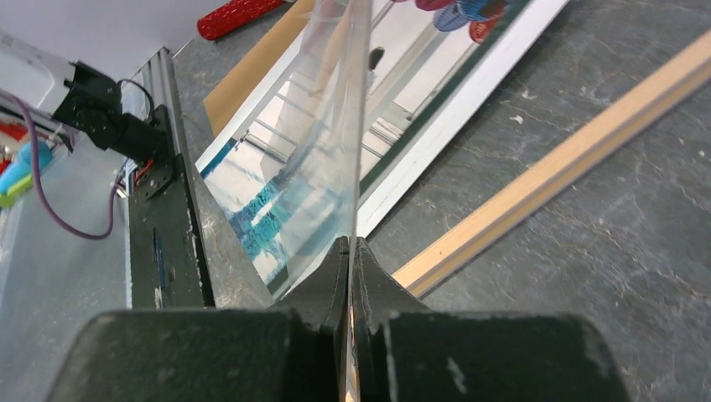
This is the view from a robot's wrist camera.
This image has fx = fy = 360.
The range offset of point column 615, row 89 beyond point column 78, row 383 is 0.24 metres.
Looking through the camera, point column 414, row 182 is about 0.33 metres away.
Point column 408, row 237 is at a depth of 0.31 metres.
Subtracting the depth of point column 407, row 334 from that of point column 73, row 177 gives 0.69 metres.
From the lens, point column 681, row 232 is about 0.22 metres away.
The vector from point column 78, row 383 to point column 73, row 177 has a length of 0.88 metres.
